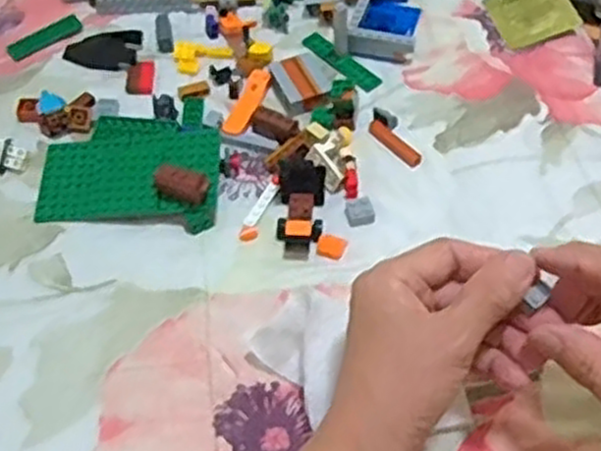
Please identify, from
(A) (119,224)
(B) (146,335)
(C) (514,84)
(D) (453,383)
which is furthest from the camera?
(C) (514,84)

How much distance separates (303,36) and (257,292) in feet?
0.83

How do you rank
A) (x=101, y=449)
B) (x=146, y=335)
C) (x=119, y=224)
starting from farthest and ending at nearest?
(x=119, y=224)
(x=146, y=335)
(x=101, y=449)

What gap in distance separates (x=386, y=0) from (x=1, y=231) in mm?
356

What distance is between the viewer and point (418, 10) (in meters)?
0.64

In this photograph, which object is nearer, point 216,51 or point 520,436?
point 520,436

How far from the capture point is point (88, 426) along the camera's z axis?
0.43m

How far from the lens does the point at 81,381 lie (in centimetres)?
44.7

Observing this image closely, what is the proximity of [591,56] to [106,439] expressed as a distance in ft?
1.47

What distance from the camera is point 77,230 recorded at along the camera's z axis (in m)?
0.52

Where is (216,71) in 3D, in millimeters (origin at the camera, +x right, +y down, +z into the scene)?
(-67, -122, 610)

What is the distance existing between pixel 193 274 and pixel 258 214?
63 mm

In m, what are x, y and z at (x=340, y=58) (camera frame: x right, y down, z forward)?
(0.031, -0.132, 0.612)

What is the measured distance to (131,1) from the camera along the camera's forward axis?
646 mm

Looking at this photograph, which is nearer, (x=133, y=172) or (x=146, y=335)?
(x=146, y=335)

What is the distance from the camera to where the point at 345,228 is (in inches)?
20.24

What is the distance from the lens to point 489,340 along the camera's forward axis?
0.40 meters

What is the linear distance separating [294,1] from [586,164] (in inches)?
10.69

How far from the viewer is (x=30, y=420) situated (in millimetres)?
433

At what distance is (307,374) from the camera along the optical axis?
422 millimetres

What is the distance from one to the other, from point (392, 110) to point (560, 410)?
251 mm

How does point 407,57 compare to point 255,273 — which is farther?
point 407,57

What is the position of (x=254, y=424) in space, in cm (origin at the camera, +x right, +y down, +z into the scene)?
(-2.5, 11.1, 43.0)
